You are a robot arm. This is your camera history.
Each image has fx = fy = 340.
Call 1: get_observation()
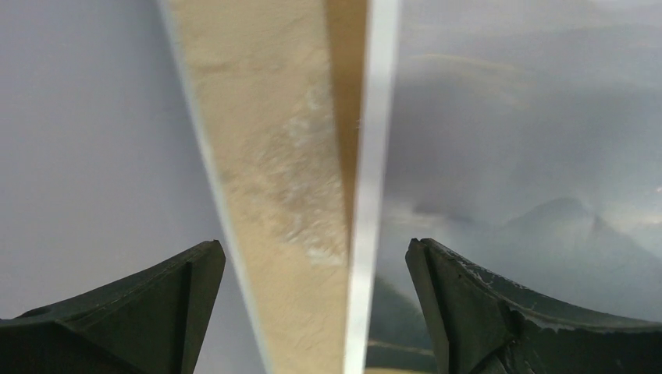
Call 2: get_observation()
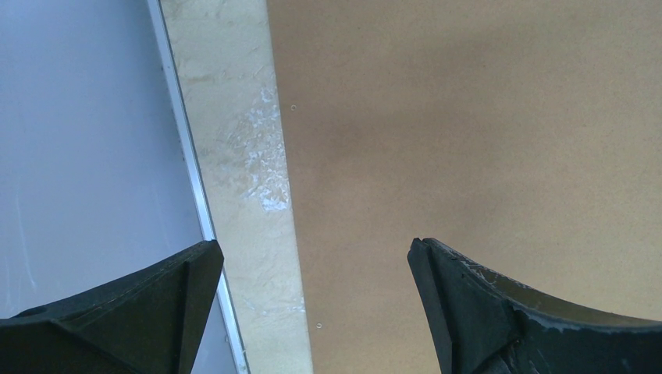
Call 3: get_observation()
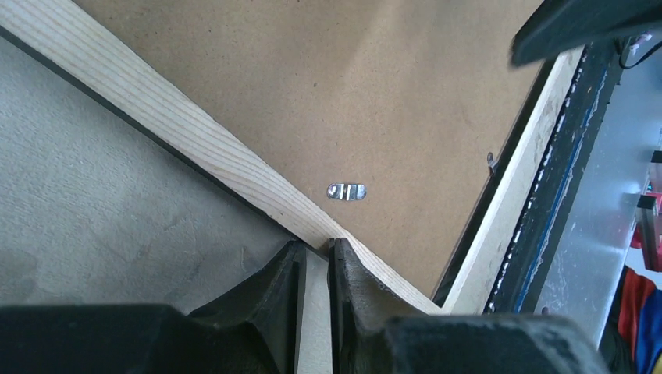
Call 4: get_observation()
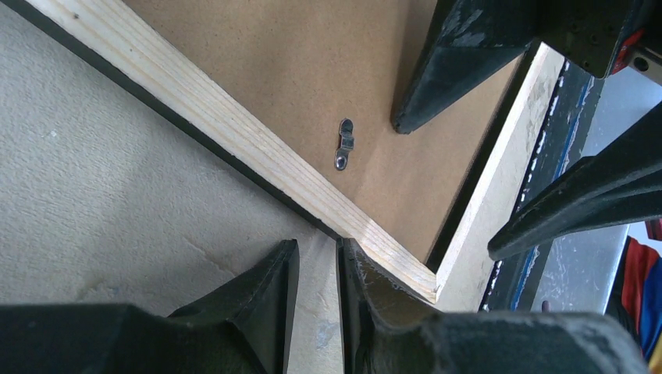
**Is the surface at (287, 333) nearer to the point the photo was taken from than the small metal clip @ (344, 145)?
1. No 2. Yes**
2

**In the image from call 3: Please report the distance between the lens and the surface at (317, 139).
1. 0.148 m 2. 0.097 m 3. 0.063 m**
1

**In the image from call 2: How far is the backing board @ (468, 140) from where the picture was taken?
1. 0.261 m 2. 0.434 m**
1

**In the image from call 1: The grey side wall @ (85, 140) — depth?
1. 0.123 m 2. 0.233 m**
2

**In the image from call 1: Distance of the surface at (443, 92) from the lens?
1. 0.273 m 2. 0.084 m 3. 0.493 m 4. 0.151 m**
4

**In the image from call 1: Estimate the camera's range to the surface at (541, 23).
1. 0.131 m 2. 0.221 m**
1

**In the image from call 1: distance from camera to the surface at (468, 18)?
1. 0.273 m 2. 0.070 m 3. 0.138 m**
3

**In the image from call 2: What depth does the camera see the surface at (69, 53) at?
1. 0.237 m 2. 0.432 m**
1

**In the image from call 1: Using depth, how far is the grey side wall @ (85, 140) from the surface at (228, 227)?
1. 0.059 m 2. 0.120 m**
2

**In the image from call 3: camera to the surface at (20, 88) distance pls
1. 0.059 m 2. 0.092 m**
2

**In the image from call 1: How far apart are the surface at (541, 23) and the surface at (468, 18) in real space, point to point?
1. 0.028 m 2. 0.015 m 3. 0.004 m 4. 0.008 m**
1

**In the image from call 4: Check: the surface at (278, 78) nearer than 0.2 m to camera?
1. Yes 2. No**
1

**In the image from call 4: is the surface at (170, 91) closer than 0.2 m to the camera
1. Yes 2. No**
1

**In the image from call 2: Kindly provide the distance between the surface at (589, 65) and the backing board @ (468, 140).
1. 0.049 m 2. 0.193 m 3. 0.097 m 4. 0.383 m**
3

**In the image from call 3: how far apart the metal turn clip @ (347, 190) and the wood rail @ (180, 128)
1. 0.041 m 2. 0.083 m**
2

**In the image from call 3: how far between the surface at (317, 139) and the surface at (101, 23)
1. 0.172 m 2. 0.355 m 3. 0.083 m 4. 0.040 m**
3

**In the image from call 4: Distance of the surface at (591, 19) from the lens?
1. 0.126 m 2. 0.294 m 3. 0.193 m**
1

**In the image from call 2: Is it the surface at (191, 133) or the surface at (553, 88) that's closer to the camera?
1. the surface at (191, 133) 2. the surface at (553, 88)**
2

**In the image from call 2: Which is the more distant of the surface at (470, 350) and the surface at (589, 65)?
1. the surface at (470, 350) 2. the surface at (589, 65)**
2

